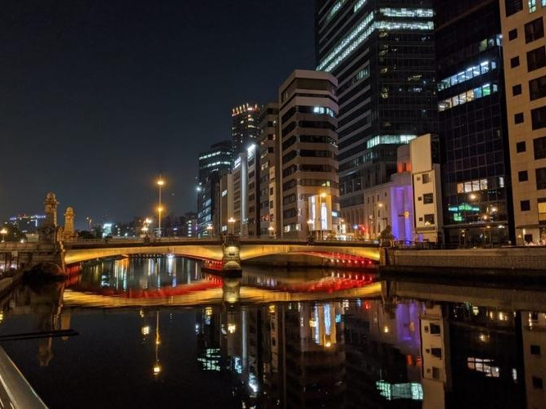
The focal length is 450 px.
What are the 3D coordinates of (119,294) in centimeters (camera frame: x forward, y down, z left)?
(5598, 1124, 1921)

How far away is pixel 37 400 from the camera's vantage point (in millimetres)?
3657

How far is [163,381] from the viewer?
754 inches

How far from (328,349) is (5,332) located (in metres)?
21.0

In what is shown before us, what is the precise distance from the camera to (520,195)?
224 ft

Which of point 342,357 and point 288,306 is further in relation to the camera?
point 288,306

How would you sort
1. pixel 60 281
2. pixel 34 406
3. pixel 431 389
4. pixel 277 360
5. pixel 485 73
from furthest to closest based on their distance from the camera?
pixel 485 73, pixel 60 281, pixel 277 360, pixel 431 389, pixel 34 406

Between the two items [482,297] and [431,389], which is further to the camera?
[482,297]

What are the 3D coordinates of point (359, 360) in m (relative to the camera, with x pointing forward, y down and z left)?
(22.65, 7.79, -4.33)

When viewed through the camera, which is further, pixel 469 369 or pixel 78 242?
pixel 78 242

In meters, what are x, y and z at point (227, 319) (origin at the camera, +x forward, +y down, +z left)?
(35.41, 9.06, 3.62)

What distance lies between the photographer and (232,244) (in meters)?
72.7

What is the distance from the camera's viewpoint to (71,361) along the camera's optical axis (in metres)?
22.3

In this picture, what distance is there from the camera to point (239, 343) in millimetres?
26954

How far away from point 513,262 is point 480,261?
424cm

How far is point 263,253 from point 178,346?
162 ft

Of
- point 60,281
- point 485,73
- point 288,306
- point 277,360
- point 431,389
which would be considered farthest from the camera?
point 485,73

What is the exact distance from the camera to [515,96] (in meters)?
68.8

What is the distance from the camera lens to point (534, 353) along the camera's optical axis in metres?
23.2

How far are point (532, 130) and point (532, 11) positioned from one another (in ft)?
57.4

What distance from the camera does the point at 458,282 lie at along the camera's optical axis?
57883mm

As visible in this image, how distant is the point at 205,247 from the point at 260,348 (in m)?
48.0

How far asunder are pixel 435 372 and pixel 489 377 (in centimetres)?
219
